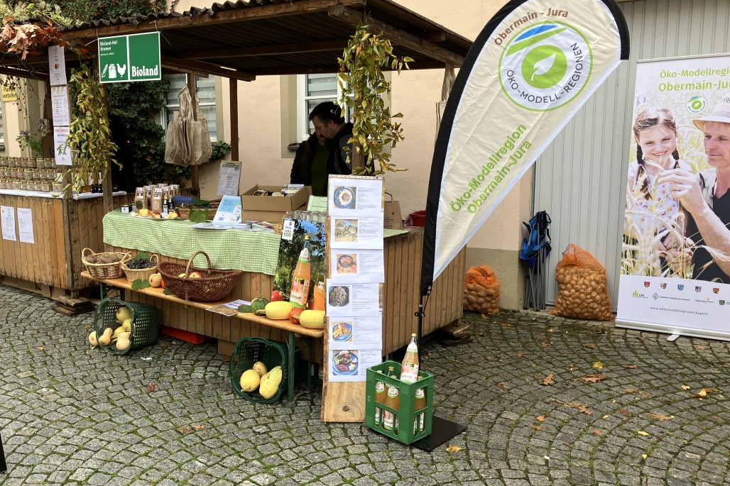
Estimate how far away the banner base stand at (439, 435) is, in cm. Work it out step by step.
Edges: (413, 446), (453, 421)
Real size ≈ 29.1 cm
Size in the image = √((453 − 413)² + (446 − 421)²) = 47 px
Focal length ≈ 640 px
Distance = focal length × real size / size in the image = 640 × 29.1 / 47 = 396.3 cm
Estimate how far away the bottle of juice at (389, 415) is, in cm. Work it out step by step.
Edges: (392, 385), (389, 430)
Real size ≈ 27.6 cm
Size in the image = √((392 − 389)² + (430 − 385)²) = 45 px
Distance = focal length × real size / size in the image = 640 × 27.6 / 45 = 392.5 cm
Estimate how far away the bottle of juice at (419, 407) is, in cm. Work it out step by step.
Edges: (420, 388), (419, 433)
Real size ≈ 27.0 cm
Size in the image = √((420 − 419)² + (433 − 388)²) = 45 px
Distance = focal length × real size / size in the image = 640 × 27.0 / 45 = 384.0 cm
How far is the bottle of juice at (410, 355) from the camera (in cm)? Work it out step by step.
Edges: (414, 333), (408, 383)
Real size ≈ 30.1 cm
Size in the image = √((414 − 408)² + (383 − 333)²) = 50 px
Distance = focal length × real size / size in the image = 640 × 30.1 / 50 = 385.3 cm
